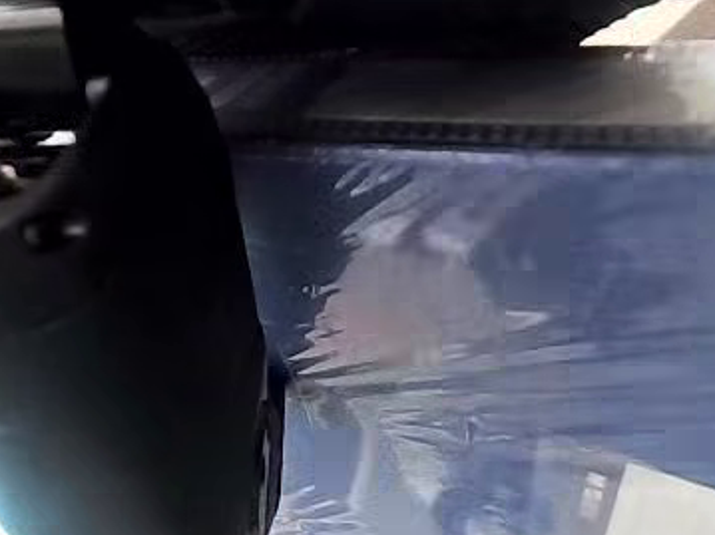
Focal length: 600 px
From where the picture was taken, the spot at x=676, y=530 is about 9.0 centimetres away.
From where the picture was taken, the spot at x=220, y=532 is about 7.4 centimetres away.
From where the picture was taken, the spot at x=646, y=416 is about 7.5 centimetres away.
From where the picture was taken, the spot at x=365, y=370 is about 8.8 centimetres away.
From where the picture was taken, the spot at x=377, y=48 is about 6.9 centimetres away.
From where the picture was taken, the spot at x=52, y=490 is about 6.1 centimetres away.
